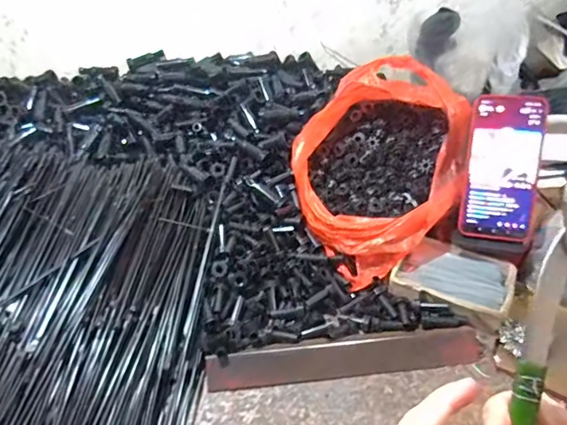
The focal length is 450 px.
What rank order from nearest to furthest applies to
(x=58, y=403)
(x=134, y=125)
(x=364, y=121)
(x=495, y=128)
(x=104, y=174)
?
(x=58, y=403) < (x=495, y=128) < (x=104, y=174) < (x=364, y=121) < (x=134, y=125)

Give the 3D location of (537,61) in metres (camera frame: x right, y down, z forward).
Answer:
(0.462, -0.274, 0.811)

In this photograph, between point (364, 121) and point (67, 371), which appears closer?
point (67, 371)

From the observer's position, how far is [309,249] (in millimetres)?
559

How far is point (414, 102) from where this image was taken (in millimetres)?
574

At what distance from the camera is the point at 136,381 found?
437 millimetres

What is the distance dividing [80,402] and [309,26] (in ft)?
2.223

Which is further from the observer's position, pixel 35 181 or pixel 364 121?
pixel 364 121

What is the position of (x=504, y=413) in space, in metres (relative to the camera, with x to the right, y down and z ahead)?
(0.107, 0.098, 0.217)

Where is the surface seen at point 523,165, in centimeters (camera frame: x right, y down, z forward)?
(27.4, -5.4, 50.9)

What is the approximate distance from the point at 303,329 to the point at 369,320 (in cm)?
7.6

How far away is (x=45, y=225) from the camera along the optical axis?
501mm

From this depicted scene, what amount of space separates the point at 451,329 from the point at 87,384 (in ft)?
1.236

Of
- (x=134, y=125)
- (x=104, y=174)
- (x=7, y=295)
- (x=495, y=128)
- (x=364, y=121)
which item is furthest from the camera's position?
(x=134, y=125)

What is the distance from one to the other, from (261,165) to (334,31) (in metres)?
0.334

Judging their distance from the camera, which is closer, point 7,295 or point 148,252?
point 7,295

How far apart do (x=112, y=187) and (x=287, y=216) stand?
0.224 meters

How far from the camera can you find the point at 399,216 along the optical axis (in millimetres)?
556

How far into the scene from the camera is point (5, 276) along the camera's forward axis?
1.508 feet

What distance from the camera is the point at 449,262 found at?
1.769ft

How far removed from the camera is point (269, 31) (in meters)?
0.793

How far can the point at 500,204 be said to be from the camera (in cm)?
52.0

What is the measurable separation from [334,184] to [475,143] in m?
0.183
